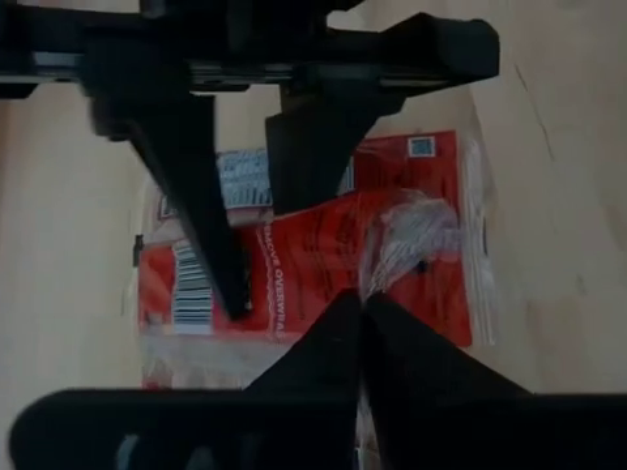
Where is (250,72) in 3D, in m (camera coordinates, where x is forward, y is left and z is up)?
(0.136, 0.020, 0.052)

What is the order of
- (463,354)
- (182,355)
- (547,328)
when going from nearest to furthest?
1. (463,354)
2. (182,355)
3. (547,328)

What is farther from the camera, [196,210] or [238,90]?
[238,90]

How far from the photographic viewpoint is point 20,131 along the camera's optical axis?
295mm

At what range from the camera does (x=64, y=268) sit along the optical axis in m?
0.256

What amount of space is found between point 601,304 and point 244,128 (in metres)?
0.208

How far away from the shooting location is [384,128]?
9.22 inches

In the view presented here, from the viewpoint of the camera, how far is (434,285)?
7.83 inches

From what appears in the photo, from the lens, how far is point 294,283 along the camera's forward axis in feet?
0.463

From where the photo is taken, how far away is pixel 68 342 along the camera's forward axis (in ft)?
0.796

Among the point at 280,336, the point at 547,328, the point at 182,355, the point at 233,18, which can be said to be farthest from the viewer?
the point at 547,328

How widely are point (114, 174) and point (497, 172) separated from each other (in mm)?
224

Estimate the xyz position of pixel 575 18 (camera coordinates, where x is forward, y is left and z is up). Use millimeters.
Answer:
(225, -143, 118)

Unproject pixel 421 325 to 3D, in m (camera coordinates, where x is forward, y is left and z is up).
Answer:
(0.082, -0.021, -0.018)

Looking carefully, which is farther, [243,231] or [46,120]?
[46,120]

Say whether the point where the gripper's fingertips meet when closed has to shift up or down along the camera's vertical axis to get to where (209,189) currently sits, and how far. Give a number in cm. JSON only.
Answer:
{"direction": "up", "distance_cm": 3.4}

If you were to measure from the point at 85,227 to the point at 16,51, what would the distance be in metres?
0.186

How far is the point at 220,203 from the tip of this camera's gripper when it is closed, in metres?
0.058

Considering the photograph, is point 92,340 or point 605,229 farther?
point 92,340

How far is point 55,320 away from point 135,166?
102 mm

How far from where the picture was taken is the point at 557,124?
21.3 centimetres

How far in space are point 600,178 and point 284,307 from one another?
0.170 meters

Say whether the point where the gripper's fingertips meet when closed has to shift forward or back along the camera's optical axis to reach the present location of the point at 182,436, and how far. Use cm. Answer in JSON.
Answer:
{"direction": "back", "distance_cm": 7.4}

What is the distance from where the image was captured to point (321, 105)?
0.142m

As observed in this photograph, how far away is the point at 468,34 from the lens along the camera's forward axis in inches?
5.74

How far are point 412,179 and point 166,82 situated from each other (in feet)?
0.448

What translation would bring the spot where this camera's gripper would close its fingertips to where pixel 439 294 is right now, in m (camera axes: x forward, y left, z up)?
(0.090, -0.046, -0.008)
